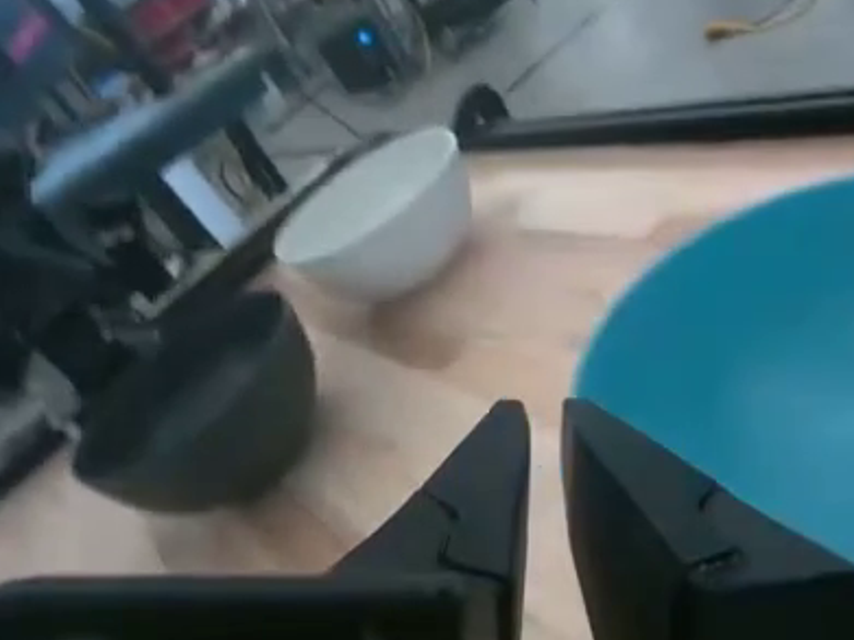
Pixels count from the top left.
Operator: Does the black bowl have a width larger than 0.08 metres? Write 1 for yes and 0 for no.
Robot: 1
Operator: Could you estimate how far the black bowl is from the camera (m)? Just the number.
Robot: 0.350
